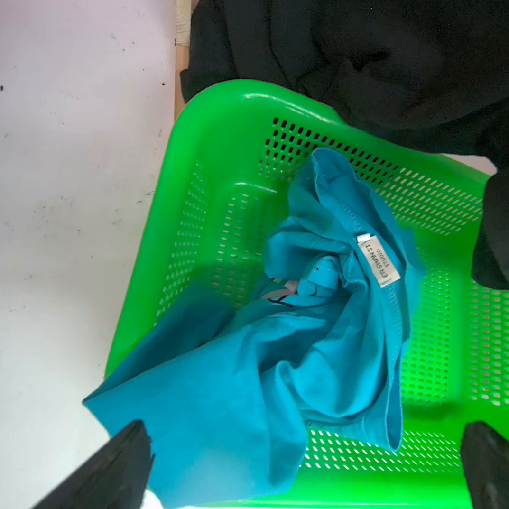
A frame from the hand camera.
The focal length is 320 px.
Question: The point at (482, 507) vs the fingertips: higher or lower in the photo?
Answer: lower

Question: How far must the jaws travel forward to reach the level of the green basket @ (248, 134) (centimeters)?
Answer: 21.7 centimeters

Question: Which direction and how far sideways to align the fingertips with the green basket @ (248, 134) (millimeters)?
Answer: 44 millimeters to the left

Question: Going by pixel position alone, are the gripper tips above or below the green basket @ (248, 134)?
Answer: below

